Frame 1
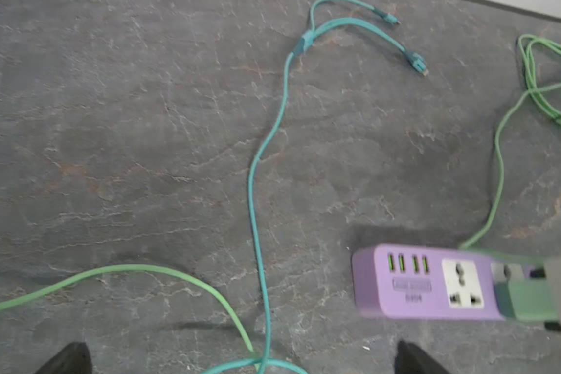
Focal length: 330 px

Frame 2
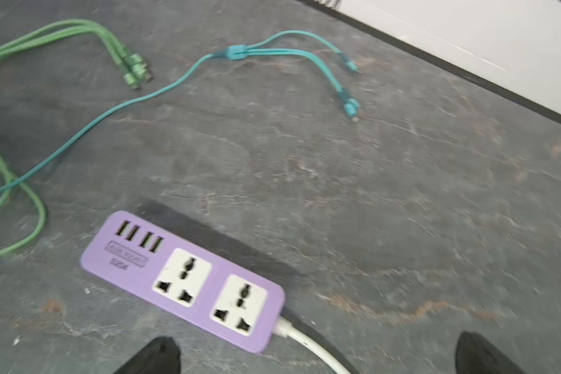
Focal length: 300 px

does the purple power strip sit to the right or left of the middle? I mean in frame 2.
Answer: Left
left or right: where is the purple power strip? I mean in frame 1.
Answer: Right
